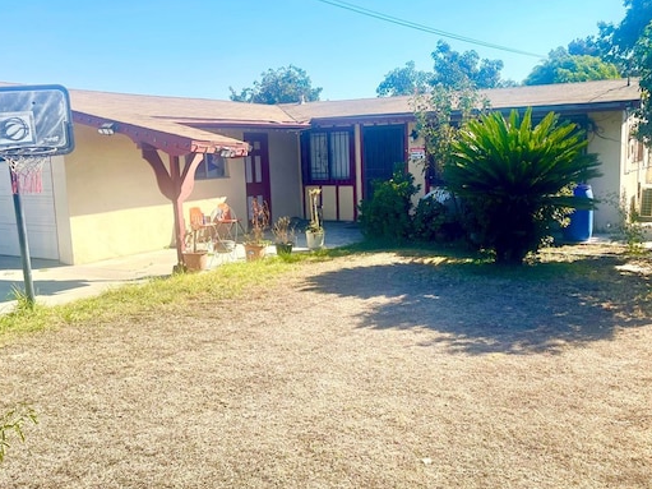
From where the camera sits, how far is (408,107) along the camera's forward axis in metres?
13.8

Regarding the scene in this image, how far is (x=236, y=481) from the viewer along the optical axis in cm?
319

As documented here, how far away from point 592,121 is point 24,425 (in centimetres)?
1108

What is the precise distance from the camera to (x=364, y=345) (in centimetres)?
545

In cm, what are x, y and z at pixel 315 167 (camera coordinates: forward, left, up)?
(1543, 27, 208)

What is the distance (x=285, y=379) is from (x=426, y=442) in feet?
4.91

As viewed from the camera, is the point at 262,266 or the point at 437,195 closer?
the point at 262,266

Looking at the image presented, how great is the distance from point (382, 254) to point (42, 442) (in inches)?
286

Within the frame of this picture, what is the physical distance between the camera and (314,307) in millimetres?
6968

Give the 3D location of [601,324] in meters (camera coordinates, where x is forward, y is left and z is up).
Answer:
(5.85, -2.88, -0.84)

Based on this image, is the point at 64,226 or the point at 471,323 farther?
the point at 64,226

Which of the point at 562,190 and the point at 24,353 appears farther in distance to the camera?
the point at 562,190

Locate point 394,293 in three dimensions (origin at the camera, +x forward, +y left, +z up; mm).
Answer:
(7506, -913, -639)

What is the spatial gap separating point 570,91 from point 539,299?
8.09 meters

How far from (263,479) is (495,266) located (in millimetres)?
6516

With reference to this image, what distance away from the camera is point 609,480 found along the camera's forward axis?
3.01 metres

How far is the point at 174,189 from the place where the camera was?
9.11 meters

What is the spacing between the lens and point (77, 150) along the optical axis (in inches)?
402

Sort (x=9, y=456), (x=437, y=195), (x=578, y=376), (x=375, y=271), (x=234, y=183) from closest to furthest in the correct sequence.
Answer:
(x=9, y=456) → (x=578, y=376) → (x=375, y=271) → (x=437, y=195) → (x=234, y=183)

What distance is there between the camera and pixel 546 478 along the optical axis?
120 inches

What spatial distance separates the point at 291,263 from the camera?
9782 mm

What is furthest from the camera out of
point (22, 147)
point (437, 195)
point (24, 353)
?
point (437, 195)

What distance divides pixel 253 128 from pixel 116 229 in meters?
4.04
